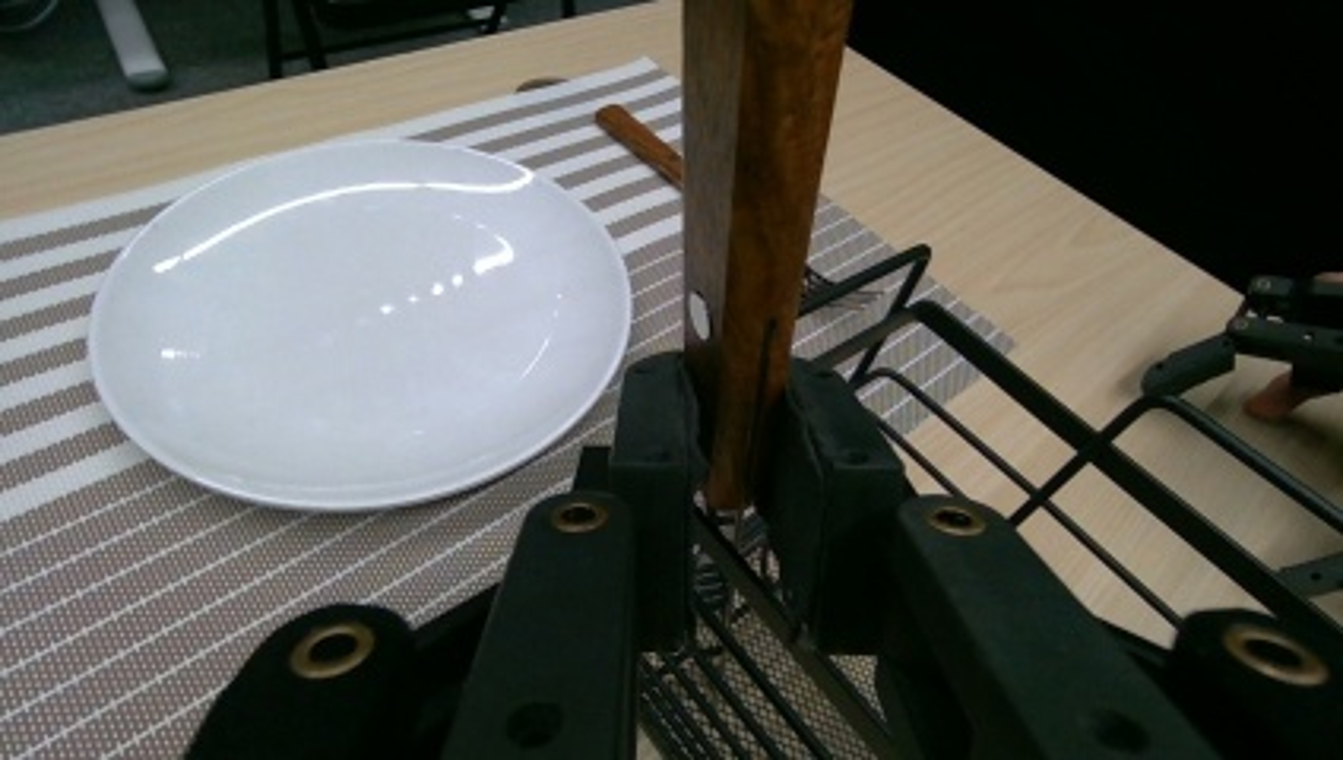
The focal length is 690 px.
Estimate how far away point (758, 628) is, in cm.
23.0
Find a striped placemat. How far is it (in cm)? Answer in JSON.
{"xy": [156, 571], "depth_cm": 21.3}
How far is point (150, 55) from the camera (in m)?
1.35
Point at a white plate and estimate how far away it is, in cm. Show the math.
Pixel: (362, 327)
Endpoints: (93, 324), (628, 324)
Size in pixels = 628 − 93 = 535 px
True size ≈ 19.5 cm
Distance from the camera = focal length × true size ÷ size in pixels = 690 × 19.5 ÷ 535 = 25.1 cm
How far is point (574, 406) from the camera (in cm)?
25.5
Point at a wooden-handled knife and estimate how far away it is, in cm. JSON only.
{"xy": [761, 42], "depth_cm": 6.2}
